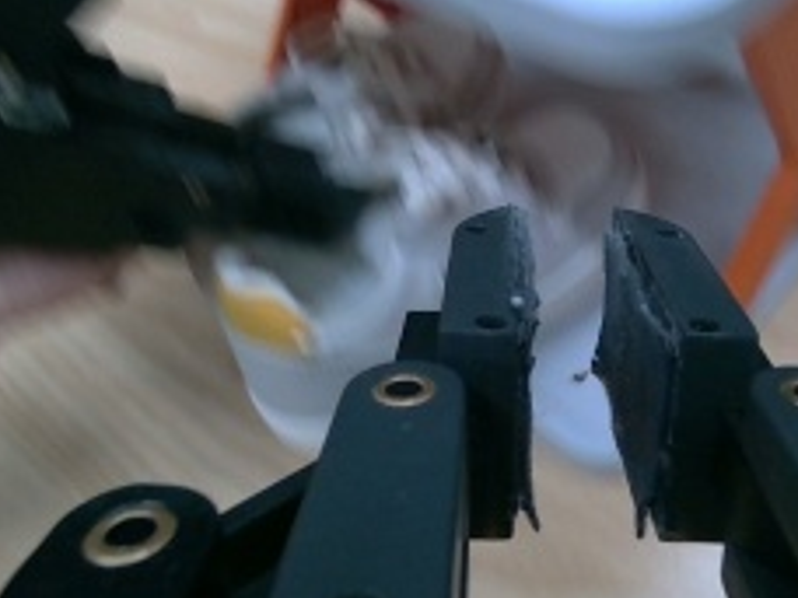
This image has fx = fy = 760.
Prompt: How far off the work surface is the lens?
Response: Roughly 24.4 cm

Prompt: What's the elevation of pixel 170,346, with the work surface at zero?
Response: Roughly 0.0 cm

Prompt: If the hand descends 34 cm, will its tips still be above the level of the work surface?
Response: Nope

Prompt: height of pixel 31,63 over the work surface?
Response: Roughly 15.1 cm

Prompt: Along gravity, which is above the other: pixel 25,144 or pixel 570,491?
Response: Pixel 25,144

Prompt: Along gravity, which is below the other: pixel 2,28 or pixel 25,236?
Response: Pixel 25,236

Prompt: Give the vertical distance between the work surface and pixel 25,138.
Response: Roughly 14.5 cm

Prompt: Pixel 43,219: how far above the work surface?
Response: Roughly 12.6 cm

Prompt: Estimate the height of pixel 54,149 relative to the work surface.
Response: Roughly 14.0 cm

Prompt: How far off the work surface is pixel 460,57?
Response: Roughly 7.6 cm

